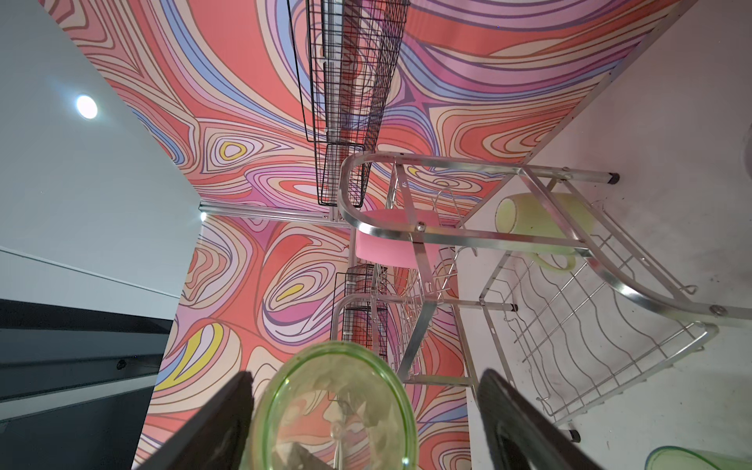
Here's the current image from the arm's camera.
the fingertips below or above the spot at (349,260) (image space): below
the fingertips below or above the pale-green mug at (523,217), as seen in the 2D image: below
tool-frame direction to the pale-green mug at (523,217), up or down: down
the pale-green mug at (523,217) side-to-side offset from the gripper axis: right: 236 mm
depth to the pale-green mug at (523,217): 374 mm
